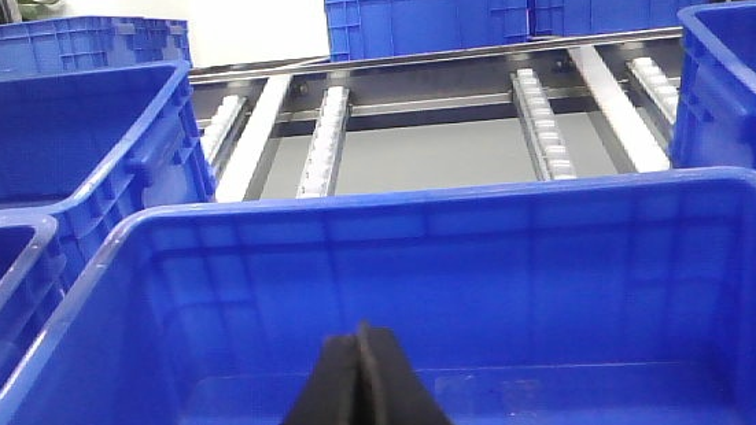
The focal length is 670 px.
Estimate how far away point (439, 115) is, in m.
1.109
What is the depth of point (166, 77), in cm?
77.8
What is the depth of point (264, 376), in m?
0.548
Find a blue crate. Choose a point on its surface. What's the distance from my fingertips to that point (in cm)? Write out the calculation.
Where the fingertips would meet: pixel (363, 384), depth ≈ 11.7 cm
Blue crate: pixel (461, 10), depth ≈ 147.9 cm
Forward = object depth - fingertip depth = 147.9 - 11.7 = 136.2 cm
Right of the fingertips ≈ 25.0 cm
Down from the fingertips ≈ -44.5 cm
Total distance = √(forward² + right² + down²) = √(136.2² + 25.0² + (-44.5)²) = 145.4 cm
